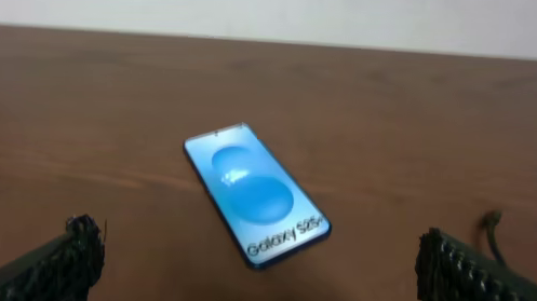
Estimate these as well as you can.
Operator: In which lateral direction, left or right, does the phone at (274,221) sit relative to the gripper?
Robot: right
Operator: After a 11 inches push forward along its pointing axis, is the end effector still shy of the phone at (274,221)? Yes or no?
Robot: no
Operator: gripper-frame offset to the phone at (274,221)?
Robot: right by 0.5 inches, down by 4.8 inches, forward by 5.9 inches
